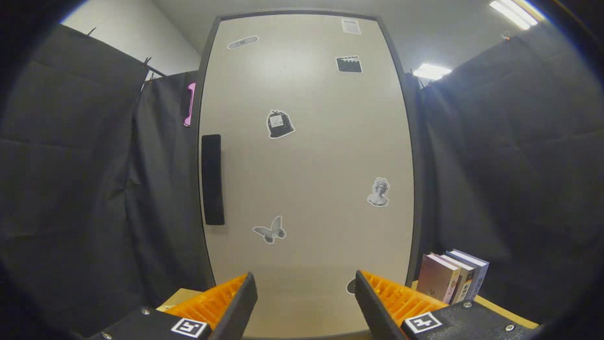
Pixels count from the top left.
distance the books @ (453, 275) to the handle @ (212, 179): 670mm
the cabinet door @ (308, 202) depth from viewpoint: 311mm
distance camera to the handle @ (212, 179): 288mm
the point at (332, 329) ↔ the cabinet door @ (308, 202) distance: 319mm
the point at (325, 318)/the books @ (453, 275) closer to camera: The point at (325, 318)
